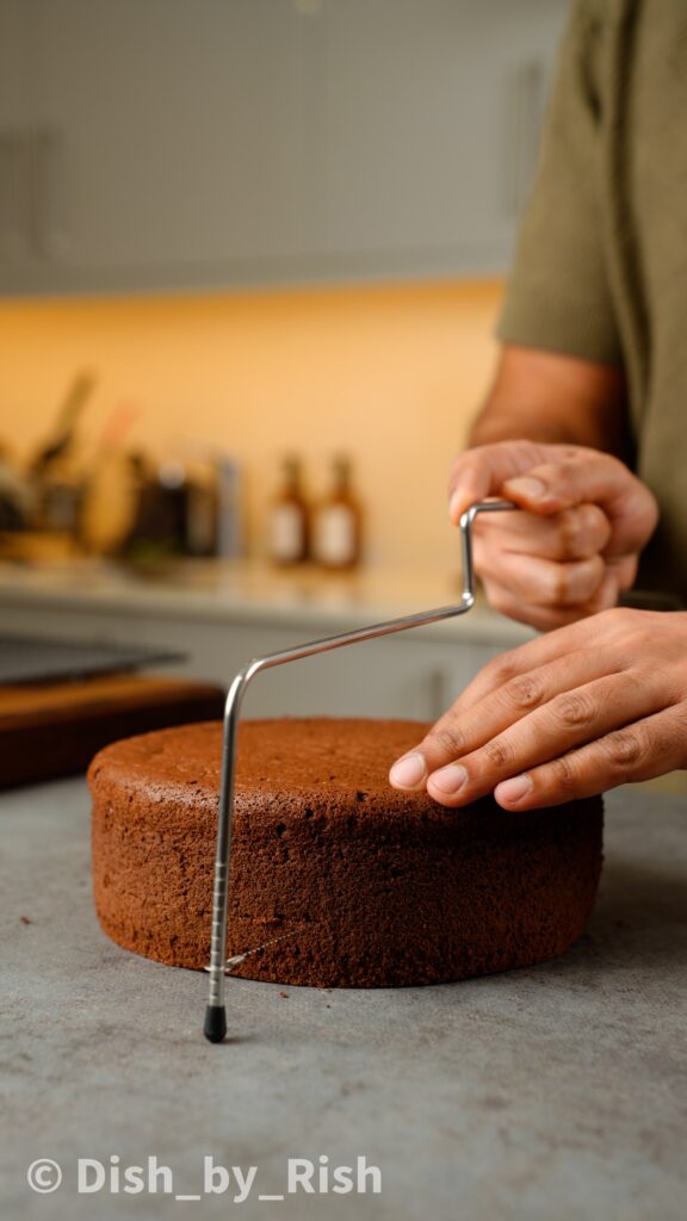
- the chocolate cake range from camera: 76.5 centimetres
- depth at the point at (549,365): 125.5 centimetres
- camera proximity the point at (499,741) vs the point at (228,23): The point at (499,741)
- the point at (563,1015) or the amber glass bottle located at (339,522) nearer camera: The point at (563,1015)
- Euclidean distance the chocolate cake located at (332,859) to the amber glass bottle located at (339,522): 153.7 centimetres
